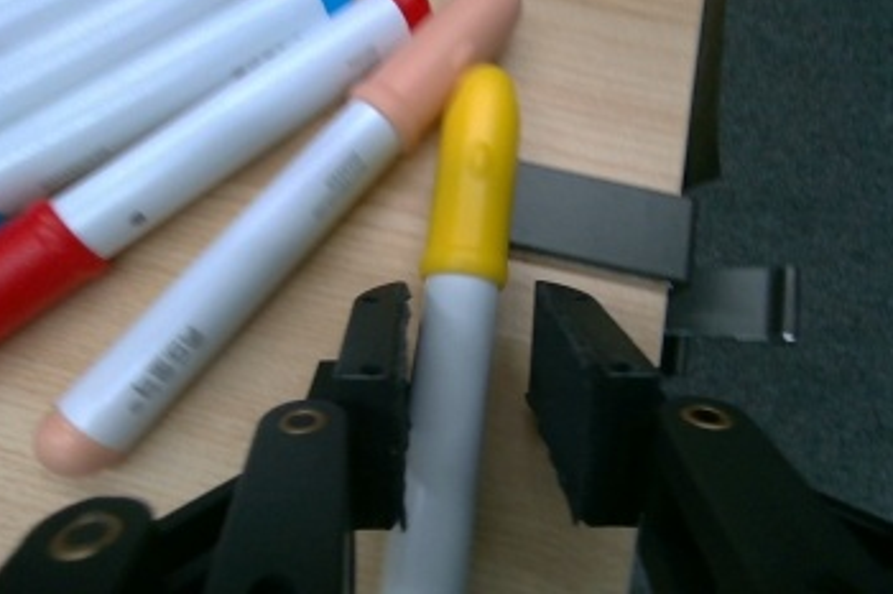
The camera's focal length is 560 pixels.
how wide would u say the yellow cap at (478, 154) is about 15 millimeters
Please tell me the depth of the yellow cap at (478, 154) as seen from the camera. about 111 millimeters
